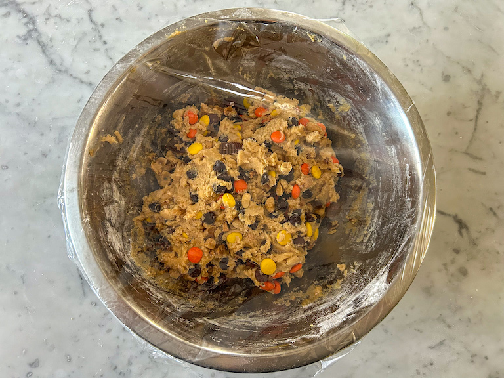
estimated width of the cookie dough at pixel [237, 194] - 18.2 centimeters
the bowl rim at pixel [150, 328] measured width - 26.6 centimeters
